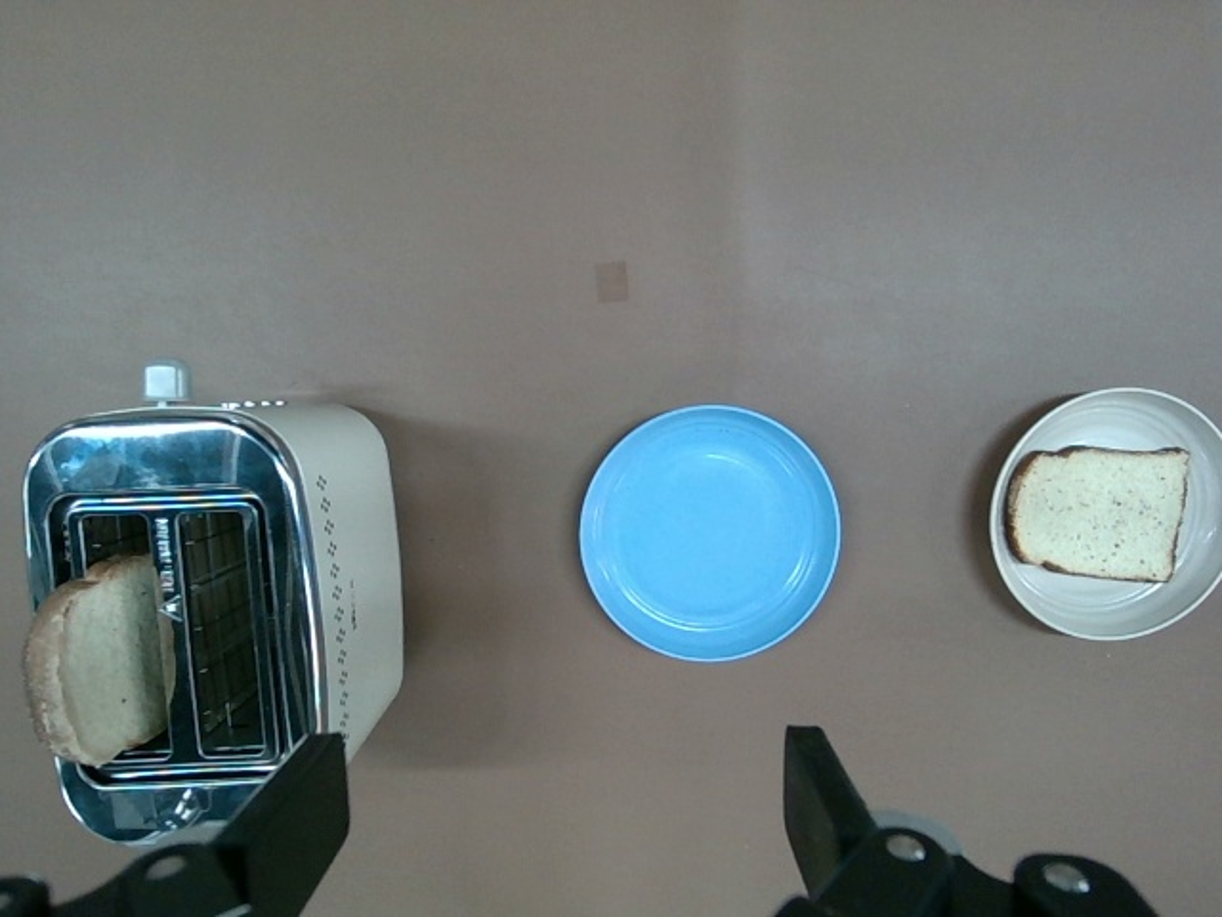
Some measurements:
Using clock directions with 12 straight ahead, is the toaster nearer 9 o'clock or 3 o'clock for someone behind the camera facing the same way? -> 9 o'clock
If the toaster were slid straight up to the top edge of the photo, would it still be in the left half? -> yes
